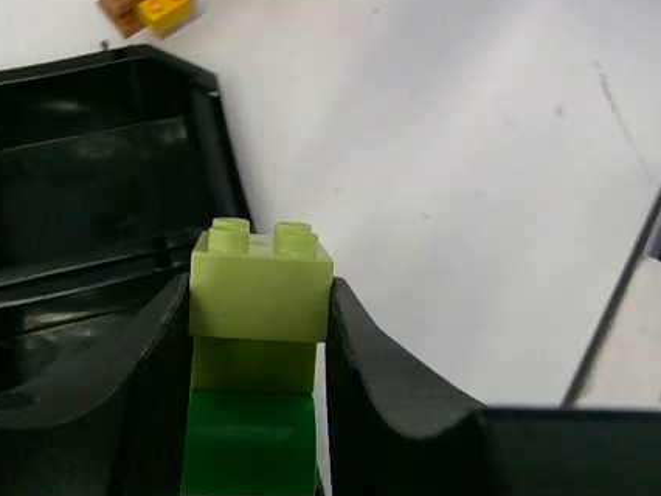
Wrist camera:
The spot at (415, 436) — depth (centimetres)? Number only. 5.0
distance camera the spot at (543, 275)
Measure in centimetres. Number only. 42.6
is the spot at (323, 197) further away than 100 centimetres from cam no
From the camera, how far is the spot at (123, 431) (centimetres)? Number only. 8.0
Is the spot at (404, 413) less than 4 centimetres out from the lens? no
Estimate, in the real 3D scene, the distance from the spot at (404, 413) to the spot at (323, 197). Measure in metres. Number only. 0.343
